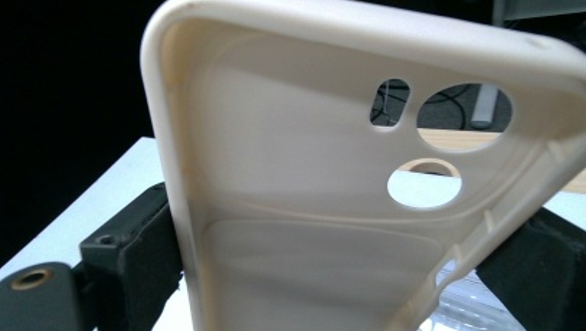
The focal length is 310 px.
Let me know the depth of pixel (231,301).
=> around 10.1 cm
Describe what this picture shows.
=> A pale phone case with camera cutouts is held between black gripper jaws above a white surface, with dark cables visible in the background.
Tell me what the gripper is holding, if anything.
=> The gripper is holding a cream-coloured phone case.
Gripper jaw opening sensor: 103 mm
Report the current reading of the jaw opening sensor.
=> The jaw opening sensor reads 103 mm.
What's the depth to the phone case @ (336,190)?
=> around 7.3 cm
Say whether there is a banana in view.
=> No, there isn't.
